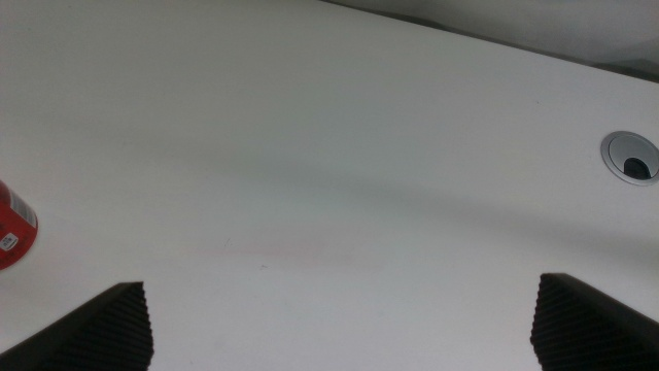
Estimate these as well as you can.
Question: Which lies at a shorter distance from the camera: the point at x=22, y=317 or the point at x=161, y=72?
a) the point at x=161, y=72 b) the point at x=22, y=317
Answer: b

